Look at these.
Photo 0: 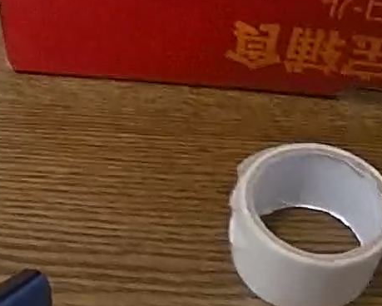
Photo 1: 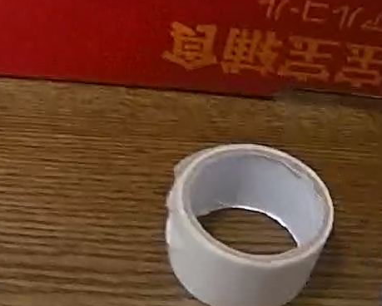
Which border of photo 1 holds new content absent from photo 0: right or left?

Right

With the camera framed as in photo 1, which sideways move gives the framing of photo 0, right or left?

Left

